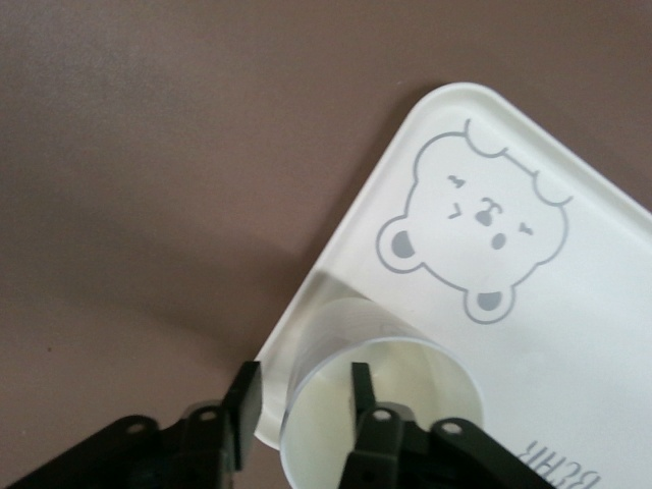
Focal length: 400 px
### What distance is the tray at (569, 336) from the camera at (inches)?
9.3 inches

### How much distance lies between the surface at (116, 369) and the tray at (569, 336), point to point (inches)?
10.3 inches

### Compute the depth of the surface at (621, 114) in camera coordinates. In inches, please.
8.7 inches

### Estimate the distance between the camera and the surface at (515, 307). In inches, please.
9.0 inches

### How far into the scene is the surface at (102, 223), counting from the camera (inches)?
7.8 inches

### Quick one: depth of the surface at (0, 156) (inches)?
7.4 inches

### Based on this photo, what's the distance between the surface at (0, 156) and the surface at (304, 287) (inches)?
6.3 inches

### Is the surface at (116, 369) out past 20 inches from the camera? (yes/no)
No

